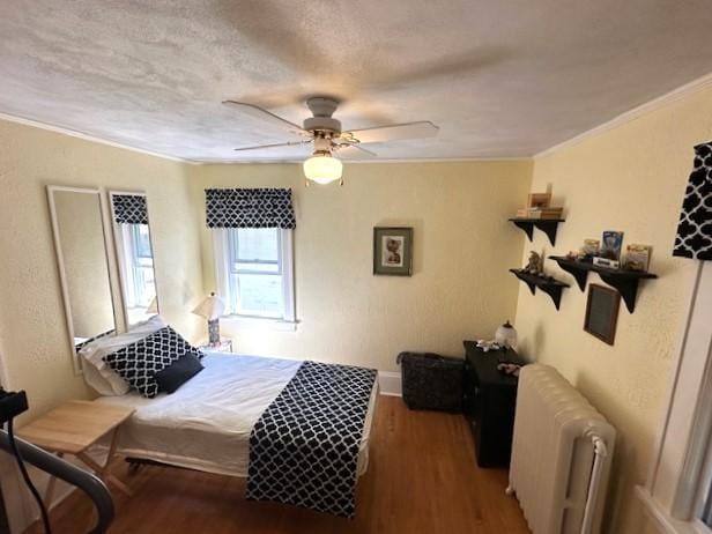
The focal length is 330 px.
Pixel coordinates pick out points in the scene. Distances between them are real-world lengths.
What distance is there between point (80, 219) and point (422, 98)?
7.88 feet

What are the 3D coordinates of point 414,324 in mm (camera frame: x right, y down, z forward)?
(601, 589, 3347)

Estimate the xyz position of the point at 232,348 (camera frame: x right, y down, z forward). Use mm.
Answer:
(-1399, 926, 3698)

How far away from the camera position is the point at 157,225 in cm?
302

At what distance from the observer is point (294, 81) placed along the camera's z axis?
1300mm

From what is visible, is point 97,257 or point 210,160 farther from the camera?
point 210,160

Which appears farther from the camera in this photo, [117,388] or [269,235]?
[269,235]

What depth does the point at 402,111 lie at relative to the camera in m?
1.67

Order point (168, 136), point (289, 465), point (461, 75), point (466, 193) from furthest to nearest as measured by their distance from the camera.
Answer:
point (466, 193), point (168, 136), point (289, 465), point (461, 75)

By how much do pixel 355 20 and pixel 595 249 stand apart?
1.80 m

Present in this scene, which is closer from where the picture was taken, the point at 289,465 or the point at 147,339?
the point at 289,465

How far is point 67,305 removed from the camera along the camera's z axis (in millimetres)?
2175

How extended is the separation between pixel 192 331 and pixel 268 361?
124 cm

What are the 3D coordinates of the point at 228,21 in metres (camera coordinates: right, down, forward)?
(-0.36, -0.69, 0.91)

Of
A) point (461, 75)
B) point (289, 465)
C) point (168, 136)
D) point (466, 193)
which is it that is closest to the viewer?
point (461, 75)

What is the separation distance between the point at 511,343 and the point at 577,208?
1344mm

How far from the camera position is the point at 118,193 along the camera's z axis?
8.40ft

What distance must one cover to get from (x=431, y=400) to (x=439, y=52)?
2932 mm

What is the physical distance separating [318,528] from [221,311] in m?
2.13

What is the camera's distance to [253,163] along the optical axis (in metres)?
3.35

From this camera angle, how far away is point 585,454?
1551 mm

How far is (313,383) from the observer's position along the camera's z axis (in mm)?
2552

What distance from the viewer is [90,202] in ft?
7.69
